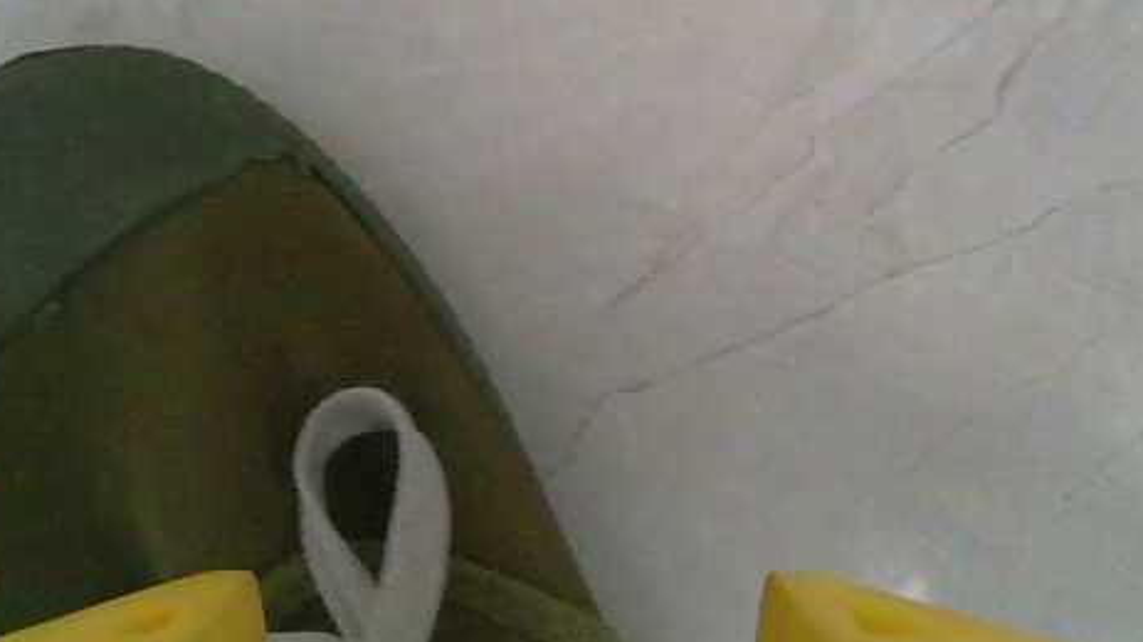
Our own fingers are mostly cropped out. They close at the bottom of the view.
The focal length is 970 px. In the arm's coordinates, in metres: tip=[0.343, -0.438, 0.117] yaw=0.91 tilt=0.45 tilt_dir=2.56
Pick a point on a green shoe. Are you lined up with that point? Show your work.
Green shoe: pixel (119, 272)
Spot straight below the gripper: (524, 483)
Gap right in the image ≈ -0.061 m
Gap up in the image ≈ 0.033 m
Image right, in the arm's axes = (cos(yaw), sin(yaw)) = (cos(0.91), sin(0.91)) = (0.614, 0.790)
Image up, in the arm's axes = (-sin(yaw), cos(yaw)) = (-0.790, 0.614)
Move = gap right × image right + gap up × image up = -0.061 × (0.614, 0.790) + 0.033 × (-0.790, 0.614) = (-0.064, -0.028) m
Target = tip + move = (0.343, -0.438) + (-0.064, -0.028) = (0.279, -0.466) m
Length of the move = √((-0.064)² + (-0.028)²) = 0.070 m
Lined up (within 0.02 m)? 0.070 ≥ 0.02, so no
